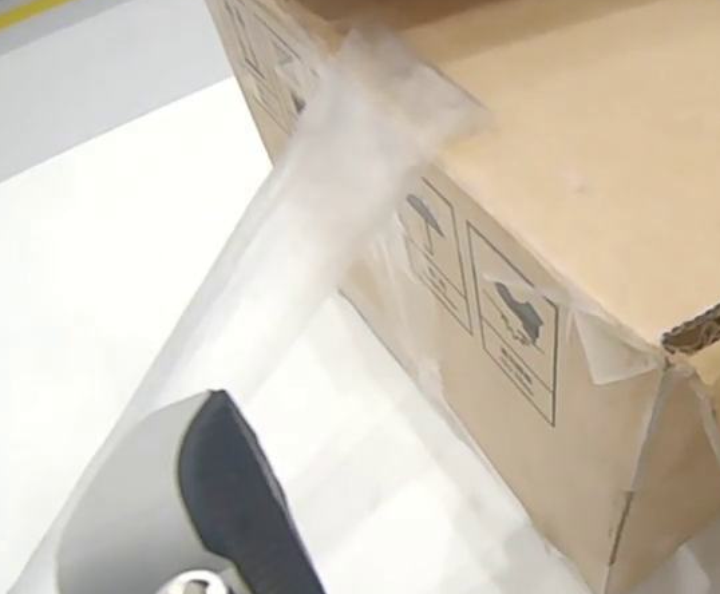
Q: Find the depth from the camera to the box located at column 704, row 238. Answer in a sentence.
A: The box located at column 704, row 238 sits about 12.4 cm away.
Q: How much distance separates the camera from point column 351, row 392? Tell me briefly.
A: Maybe 31.2 cm.
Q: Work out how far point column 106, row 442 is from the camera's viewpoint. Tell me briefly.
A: 32.5 cm, roughly.
